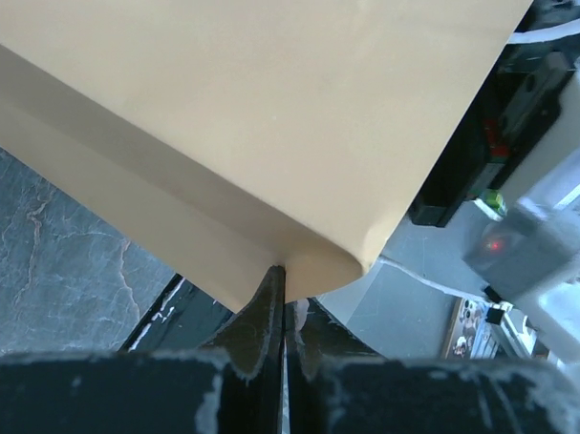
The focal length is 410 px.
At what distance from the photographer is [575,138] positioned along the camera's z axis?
0.135 metres

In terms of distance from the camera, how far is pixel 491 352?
717mm

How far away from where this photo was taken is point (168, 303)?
0.344 m

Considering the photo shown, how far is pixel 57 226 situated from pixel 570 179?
29.8 cm

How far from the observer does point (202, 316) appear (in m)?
0.363

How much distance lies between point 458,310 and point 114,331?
0.516 metres

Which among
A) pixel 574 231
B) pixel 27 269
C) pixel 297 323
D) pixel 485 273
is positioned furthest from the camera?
pixel 27 269

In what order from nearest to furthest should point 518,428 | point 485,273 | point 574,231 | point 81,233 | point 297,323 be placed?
point 518,428
point 297,323
point 574,231
point 485,273
point 81,233

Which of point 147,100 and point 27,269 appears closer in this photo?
point 147,100

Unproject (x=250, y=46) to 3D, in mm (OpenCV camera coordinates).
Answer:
(-12, -51, 124)

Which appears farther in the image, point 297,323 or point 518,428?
point 297,323

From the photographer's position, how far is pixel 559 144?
0.466 feet

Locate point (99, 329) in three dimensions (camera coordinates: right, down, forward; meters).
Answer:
(-0.143, 0.085, 0.309)

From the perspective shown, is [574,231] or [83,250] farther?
[83,250]

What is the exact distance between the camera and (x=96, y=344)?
0.307m

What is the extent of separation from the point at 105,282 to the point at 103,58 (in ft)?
0.758

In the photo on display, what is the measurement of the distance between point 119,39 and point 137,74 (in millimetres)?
13

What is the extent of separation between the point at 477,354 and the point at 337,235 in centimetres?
68.1

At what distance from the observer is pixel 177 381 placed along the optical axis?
32mm

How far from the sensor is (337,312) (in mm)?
472

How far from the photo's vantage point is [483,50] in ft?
0.436

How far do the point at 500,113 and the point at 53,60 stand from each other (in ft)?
0.540

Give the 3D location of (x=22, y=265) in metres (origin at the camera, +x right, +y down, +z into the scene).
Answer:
(-0.180, 0.033, 0.276)
